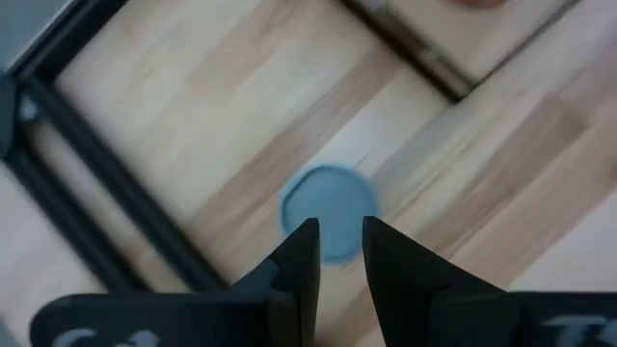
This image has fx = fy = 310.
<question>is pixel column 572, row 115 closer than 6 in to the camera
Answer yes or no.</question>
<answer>no</answer>
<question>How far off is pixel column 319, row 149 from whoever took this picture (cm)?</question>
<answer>I'd estimate 25.5 cm.</answer>
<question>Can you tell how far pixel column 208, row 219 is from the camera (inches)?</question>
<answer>The camera is 10.3 in from pixel column 208, row 219.</answer>
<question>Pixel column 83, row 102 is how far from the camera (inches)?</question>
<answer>About 11.0 in from the camera.</answer>
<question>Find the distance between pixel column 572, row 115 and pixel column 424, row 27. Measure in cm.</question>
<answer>Approximately 13.1 cm.</answer>
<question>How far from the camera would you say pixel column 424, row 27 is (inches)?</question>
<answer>9.7 in.</answer>
